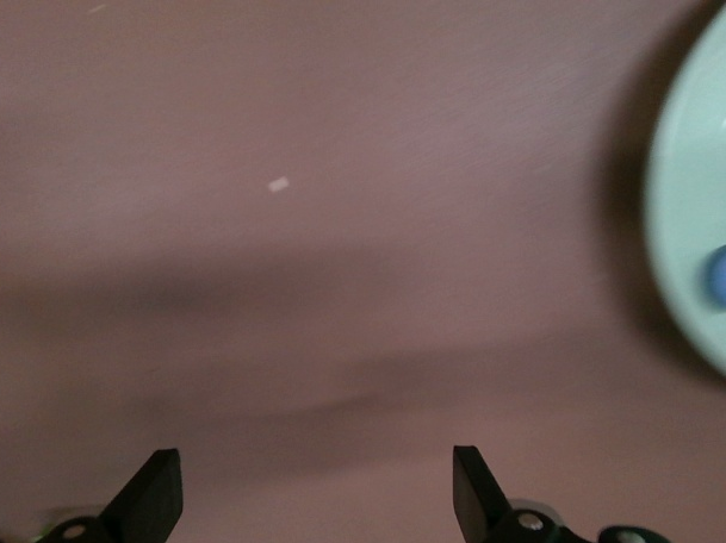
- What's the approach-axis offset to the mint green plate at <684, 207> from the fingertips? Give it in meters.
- 0.044 meters.
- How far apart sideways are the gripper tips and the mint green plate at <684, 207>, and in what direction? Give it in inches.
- Right by 6.2 inches.
